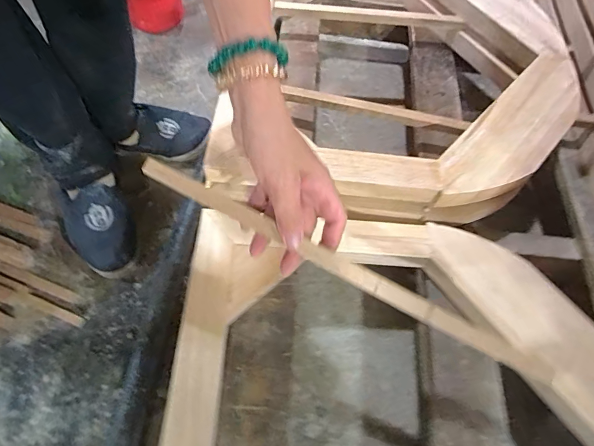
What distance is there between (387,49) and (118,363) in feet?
2.48

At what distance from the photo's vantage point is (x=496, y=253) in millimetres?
446

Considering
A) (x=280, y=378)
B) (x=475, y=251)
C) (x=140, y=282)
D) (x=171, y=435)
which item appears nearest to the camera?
(x=171, y=435)

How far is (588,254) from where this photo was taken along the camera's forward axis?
0.50m

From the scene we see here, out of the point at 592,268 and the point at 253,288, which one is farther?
the point at 592,268

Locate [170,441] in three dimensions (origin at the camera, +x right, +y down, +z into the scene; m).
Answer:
(-0.112, 0.193, 0.329)

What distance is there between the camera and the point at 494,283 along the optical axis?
42.9 cm

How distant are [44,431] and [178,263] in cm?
25.3

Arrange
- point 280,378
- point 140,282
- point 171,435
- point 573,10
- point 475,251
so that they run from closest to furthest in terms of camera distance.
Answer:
point 171,435 → point 280,378 → point 475,251 → point 140,282 → point 573,10

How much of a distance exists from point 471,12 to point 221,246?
551 mm

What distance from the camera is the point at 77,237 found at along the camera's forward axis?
0.54 meters

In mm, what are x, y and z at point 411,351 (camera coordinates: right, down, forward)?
(160, 178, 519)

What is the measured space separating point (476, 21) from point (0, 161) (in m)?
0.82

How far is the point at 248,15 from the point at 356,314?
414 millimetres

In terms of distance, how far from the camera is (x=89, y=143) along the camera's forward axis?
20.58 inches

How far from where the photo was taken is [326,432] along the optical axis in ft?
1.54

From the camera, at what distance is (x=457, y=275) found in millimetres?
429

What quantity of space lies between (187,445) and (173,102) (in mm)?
586

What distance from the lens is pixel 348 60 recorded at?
0.77 meters

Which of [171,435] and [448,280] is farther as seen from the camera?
[448,280]

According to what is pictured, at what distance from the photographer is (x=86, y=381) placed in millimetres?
481

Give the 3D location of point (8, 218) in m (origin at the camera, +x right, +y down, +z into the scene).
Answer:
(-0.419, -0.007, 0.542)

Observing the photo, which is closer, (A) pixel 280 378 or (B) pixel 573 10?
(A) pixel 280 378
